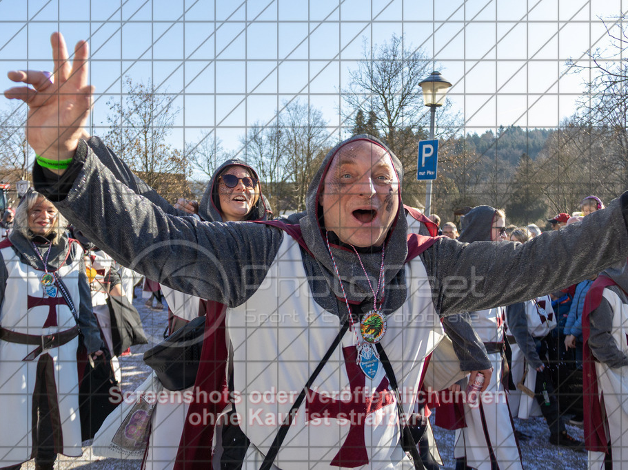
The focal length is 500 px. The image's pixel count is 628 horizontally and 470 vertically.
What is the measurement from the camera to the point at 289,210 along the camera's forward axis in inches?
90.6

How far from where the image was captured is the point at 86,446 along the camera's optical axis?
397cm

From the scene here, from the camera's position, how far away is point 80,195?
46.7 inches

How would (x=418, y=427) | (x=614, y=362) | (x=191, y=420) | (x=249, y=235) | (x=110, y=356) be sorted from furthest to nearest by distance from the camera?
1. (x=110, y=356)
2. (x=614, y=362)
3. (x=191, y=420)
4. (x=418, y=427)
5. (x=249, y=235)

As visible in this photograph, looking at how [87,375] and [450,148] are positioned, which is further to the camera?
[87,375]

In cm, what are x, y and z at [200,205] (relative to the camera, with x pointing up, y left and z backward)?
(18, 68, -299)

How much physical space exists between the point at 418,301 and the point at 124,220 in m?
0.99

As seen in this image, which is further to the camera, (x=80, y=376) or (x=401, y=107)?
(x=80, y=376)

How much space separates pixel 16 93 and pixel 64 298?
2446mm

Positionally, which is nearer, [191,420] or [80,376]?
[191,420]

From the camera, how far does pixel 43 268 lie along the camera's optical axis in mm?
3246

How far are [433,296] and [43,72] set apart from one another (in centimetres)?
131

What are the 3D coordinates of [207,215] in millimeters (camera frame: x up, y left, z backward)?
(109, 597, -2802)

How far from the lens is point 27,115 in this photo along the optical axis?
1164 millimetres

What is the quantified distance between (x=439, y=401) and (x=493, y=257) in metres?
2.12

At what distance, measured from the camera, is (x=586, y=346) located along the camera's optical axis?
3.35 meters

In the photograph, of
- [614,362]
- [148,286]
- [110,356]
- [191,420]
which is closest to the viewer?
[191,420]

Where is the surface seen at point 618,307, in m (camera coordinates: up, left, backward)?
(-0.46, -1.93, -3.21)

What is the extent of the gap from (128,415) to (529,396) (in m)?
3.51

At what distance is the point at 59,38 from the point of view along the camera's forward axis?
1.16 metres

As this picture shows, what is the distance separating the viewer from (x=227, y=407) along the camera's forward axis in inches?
87.8

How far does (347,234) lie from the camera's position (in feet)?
5.41

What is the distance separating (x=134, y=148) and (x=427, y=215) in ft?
5.28
